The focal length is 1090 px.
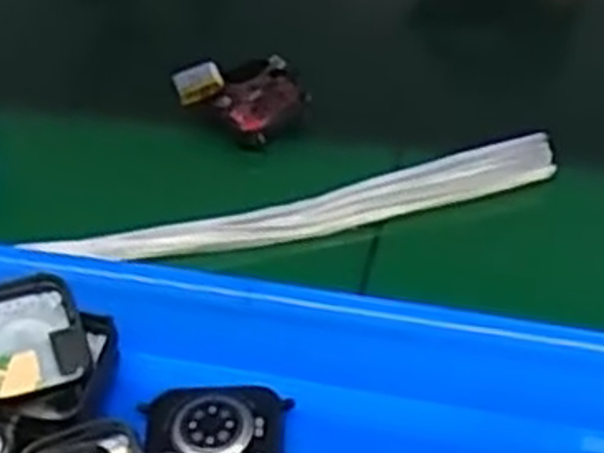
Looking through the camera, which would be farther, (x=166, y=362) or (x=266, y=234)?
(x=266, y=234)

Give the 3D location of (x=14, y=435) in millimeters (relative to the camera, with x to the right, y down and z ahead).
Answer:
(-86, 63, 324)

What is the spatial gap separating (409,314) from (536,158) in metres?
0.109

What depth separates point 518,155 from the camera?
428 millimetres

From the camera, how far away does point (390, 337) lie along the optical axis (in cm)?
35.5

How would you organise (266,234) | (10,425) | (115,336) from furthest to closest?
(266,234), (115,336), (10,425)

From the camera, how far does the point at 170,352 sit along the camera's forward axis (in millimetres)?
360

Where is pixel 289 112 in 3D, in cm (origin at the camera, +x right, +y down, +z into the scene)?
(-0.5, -4.8, 45.7)

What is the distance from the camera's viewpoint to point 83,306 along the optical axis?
14.05 inches

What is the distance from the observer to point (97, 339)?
35.2 cm

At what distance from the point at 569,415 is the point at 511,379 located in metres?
0.021

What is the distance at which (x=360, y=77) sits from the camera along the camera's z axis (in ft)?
9.271

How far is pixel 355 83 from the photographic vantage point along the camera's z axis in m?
2.880

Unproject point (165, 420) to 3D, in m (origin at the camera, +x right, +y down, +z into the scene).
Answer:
(-0.043, 0.061, 0.341)

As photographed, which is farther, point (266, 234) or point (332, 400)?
point (266, 234)

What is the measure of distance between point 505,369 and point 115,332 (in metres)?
0.126

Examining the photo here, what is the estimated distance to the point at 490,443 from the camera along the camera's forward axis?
342 millimetres

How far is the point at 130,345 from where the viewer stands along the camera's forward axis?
35.9 centimetres

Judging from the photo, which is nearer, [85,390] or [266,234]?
[85,390]

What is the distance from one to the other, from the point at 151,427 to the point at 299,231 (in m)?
0.108

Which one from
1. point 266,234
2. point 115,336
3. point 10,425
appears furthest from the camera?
point 266,234

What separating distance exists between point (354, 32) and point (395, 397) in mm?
2498

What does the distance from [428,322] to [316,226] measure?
8.5 cm
